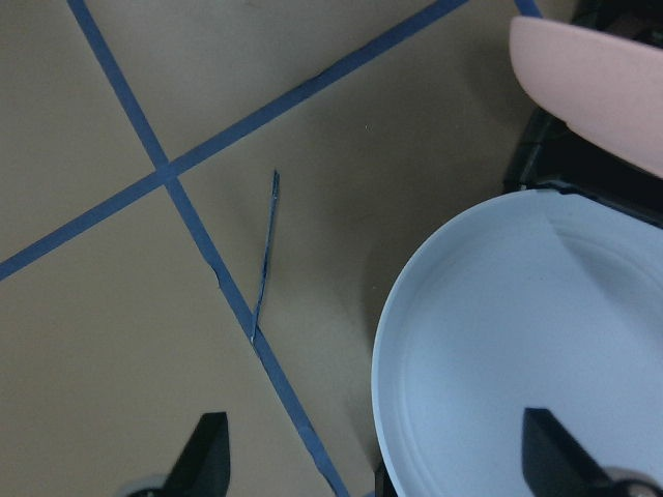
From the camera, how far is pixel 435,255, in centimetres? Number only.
26.4
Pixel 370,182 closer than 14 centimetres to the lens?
no
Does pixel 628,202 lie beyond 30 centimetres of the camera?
no
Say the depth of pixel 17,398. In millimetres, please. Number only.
319
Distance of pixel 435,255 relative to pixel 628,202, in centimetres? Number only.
9.4
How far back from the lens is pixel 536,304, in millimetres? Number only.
276
